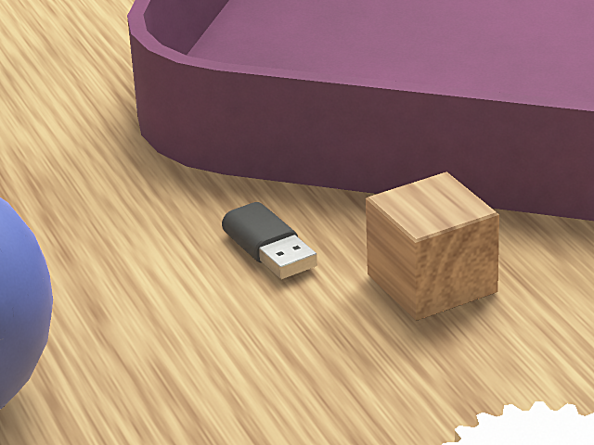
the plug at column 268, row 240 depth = 52.2 centimeters
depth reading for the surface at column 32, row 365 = 45.2 centimeters
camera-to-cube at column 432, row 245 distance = 48.8 centimeters
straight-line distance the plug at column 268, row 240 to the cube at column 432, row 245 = 5.6 centimeters
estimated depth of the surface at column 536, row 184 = 53.6 centimeters
